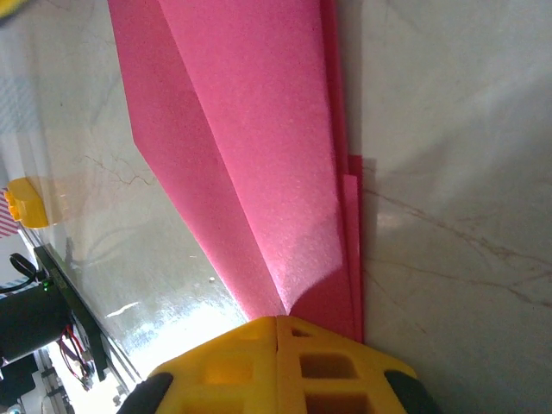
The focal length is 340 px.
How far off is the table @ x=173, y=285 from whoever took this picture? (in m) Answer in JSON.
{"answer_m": 0.144}
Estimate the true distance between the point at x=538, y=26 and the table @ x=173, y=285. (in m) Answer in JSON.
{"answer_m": 0.138}
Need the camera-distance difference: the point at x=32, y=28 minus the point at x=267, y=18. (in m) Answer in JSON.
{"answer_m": 0.127}
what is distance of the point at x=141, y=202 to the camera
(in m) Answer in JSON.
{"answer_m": 0.144}
